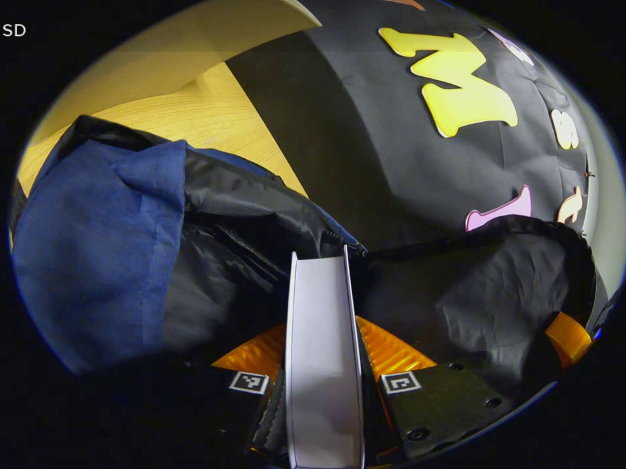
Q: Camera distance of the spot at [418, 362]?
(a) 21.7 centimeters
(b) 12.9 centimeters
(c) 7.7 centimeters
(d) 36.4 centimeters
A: c
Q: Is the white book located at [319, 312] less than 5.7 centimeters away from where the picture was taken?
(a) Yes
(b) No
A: b
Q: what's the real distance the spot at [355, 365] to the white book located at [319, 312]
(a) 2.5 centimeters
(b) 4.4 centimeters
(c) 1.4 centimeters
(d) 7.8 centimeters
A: b
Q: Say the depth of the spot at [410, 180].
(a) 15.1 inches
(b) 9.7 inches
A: a
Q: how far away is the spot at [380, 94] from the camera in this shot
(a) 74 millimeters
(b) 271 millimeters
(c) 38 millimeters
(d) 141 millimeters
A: b
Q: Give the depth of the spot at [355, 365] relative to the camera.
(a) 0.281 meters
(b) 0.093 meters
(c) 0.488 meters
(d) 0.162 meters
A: b
